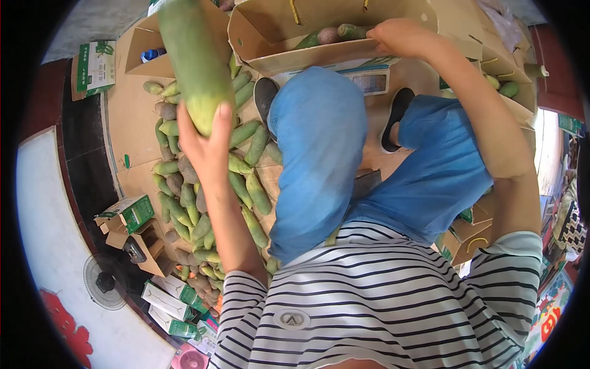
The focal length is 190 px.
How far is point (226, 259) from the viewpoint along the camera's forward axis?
0.943ft

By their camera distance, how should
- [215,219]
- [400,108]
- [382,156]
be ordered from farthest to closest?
[382,156]
[400,108]
[215,219]

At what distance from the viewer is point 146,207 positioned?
0.845 m

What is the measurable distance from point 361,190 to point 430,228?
230 millimetres

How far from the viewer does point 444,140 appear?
0.818 feet

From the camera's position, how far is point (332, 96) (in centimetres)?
18.6

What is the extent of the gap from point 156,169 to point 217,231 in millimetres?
782

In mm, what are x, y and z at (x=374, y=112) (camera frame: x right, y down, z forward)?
(245, -241, 612)

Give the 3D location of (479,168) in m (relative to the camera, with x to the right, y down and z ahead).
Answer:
(0.263, -0.019, 0.194)

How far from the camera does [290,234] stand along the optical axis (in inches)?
12.95

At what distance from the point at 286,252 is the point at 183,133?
290 mm

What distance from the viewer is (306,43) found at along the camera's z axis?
0.412m

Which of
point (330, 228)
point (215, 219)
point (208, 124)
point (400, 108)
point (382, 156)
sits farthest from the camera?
point (382, 156)

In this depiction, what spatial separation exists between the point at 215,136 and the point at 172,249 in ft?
3.967

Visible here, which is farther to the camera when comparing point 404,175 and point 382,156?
point 382,156

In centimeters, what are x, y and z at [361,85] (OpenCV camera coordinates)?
(17.4, -29.9, 52.3)

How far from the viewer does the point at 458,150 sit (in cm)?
22.2

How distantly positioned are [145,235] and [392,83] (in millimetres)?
1491

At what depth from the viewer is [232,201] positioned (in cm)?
26.0

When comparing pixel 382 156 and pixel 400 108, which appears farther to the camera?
pixel 382 156

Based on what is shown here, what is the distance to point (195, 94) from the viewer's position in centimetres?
15.7

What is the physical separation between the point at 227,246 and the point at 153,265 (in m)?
1.110
